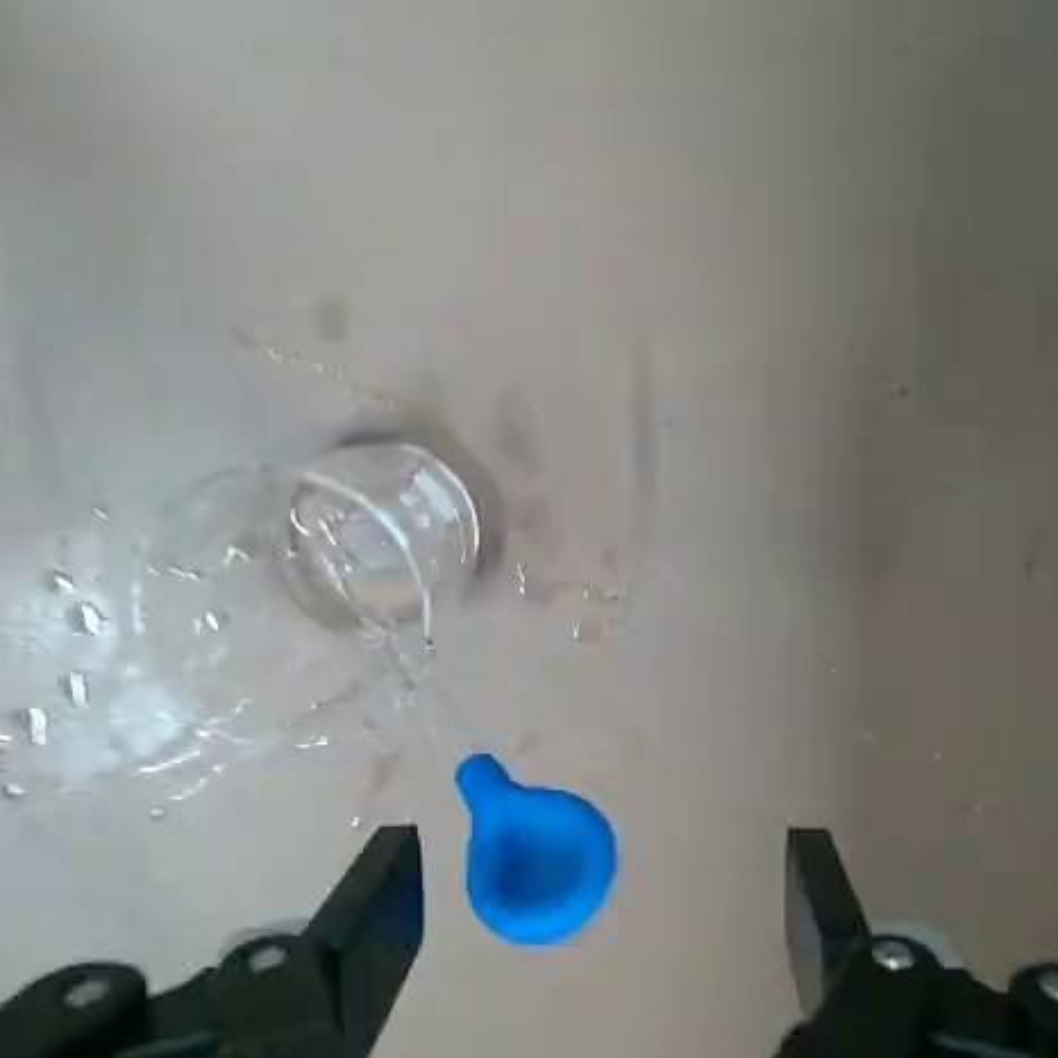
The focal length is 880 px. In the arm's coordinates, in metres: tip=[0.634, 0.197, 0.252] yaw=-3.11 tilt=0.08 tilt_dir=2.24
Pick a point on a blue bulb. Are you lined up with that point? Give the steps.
Blue bulb: at (541, 845)
Going straight down, the gripper lands at: (612, 571)
Offset right in the picture ≈ -0.017 m
Offset up in the picture ≈ -0.027 m
Picture right, in the arm's axes = (cos(yaw), sin(yaw)) = (cos(-3.11), sin(-3.11)) = (-1.000, -0.032)
Picture up, in the arm's axes = (-sin(yaw), cos(yaw)) = (0.032, -1.000)
Move = offset right × picture right + offset up × picture up = -0.017 × (-1.000, -0.032) + (-0.027) × (0.032, -1.000) = (0.016, 0.028) m
New position = tip + move = (0.634, 0.197) + (0.016, 0.028) = (0.650, 0.225) m
Distance to move = √(0.016² + 0.028²) = 0.032 m
Lined up (within 0.02 m)? 0.032 ≥ 0.02, so no
